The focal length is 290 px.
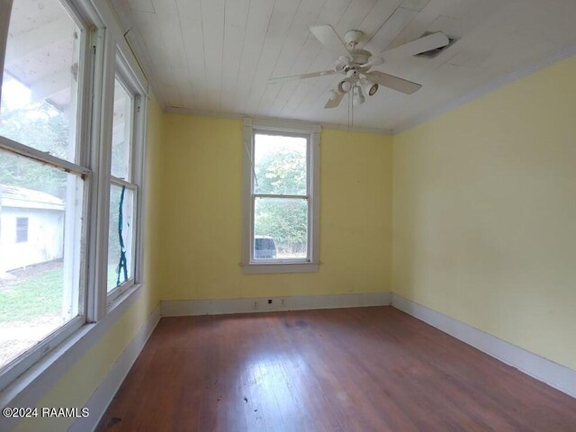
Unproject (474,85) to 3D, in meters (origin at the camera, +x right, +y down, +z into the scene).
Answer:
(1.78, -1.25, 2.73)

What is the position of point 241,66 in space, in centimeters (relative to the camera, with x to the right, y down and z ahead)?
(-40, -131, 249)

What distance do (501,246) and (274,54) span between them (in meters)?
2.60

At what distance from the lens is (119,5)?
178cm

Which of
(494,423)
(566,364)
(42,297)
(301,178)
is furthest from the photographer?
(301,178)

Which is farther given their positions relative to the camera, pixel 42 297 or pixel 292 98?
pixel 292 98

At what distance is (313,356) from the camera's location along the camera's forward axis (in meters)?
2.58

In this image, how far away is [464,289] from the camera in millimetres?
2973

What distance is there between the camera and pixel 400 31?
1.98 meters

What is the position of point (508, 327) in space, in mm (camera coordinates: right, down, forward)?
(1944, 982, 2527)

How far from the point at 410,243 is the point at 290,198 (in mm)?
1710

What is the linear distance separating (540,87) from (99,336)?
365 cm

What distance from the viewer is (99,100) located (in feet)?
5.31

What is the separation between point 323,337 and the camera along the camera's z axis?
3002 mm

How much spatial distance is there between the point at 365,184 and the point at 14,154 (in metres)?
3.72

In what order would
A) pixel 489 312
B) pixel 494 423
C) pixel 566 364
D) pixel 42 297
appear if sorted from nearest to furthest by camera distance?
1. pixel 42 297
2. pixel 494 423
3. pixel 566 364
4. pixel 489 312

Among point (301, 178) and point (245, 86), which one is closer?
point (245, 86)

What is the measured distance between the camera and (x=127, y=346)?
2.24 meters

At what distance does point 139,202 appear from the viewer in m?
2.58

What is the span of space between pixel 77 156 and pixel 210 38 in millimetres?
1276

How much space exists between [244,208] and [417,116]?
246 centimetres

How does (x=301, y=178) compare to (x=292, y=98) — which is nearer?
(x=292, y=98)

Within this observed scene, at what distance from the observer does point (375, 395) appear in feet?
6.64
